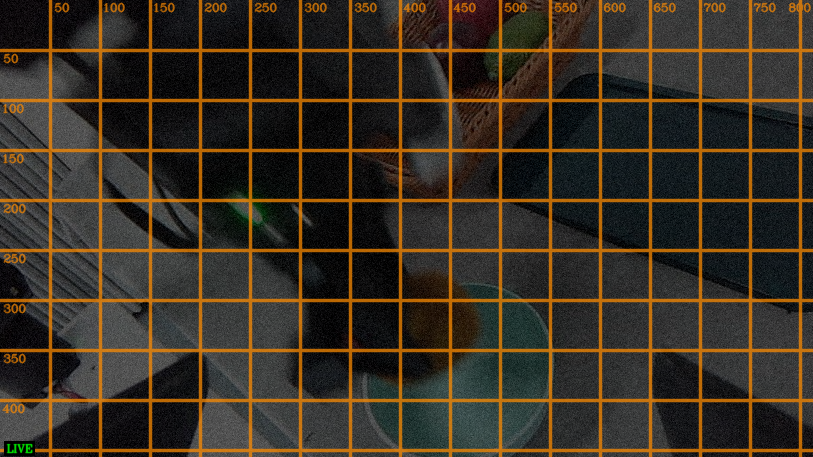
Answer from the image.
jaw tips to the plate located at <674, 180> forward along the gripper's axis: 34.1 cm
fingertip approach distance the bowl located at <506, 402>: 21.9 cm
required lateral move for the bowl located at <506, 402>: right
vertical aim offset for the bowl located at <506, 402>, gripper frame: down 17.7 cm
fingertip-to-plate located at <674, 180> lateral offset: right 18.7 cm
